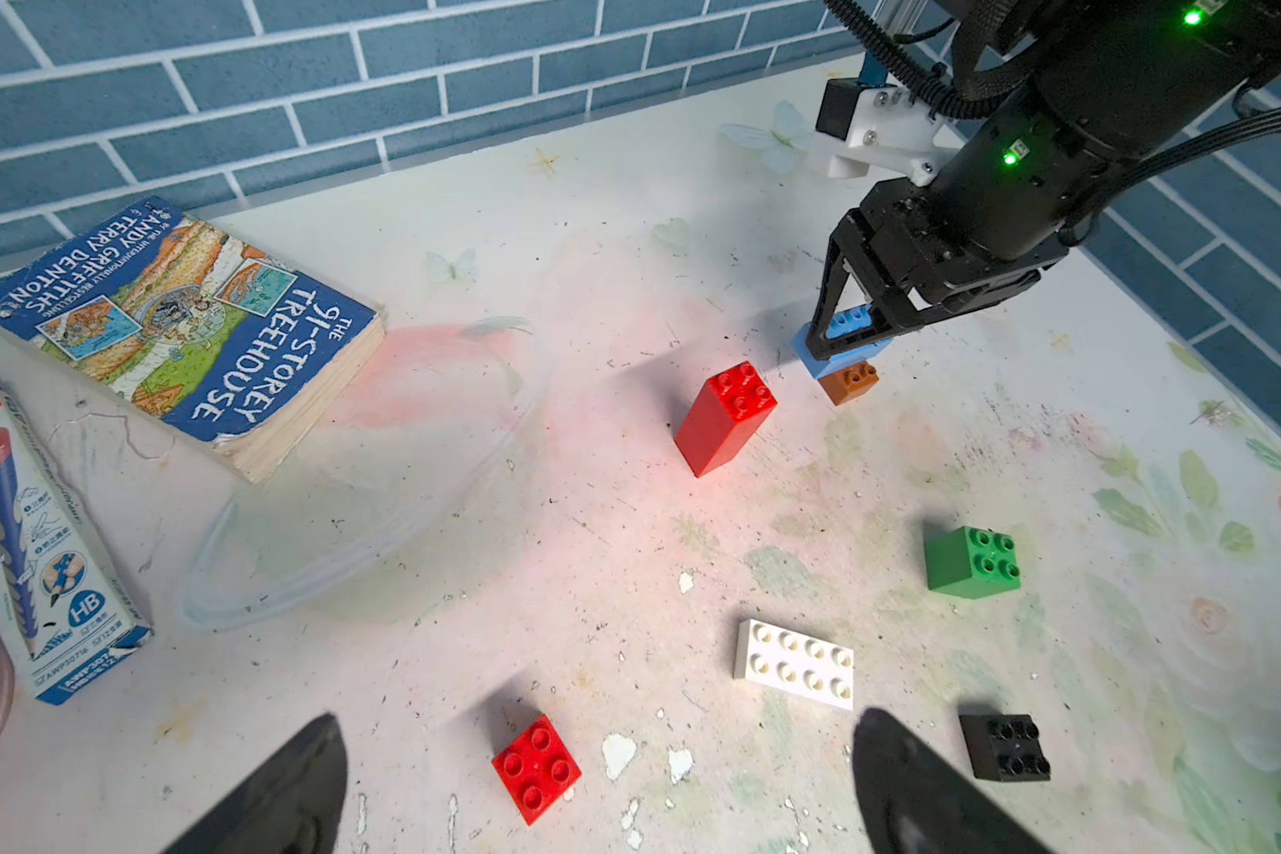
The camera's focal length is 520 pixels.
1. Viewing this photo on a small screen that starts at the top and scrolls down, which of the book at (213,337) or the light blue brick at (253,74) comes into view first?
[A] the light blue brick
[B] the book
[A] the light blue brick
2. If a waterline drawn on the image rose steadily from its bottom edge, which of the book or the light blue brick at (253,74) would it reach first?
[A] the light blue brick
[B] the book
[B] the book
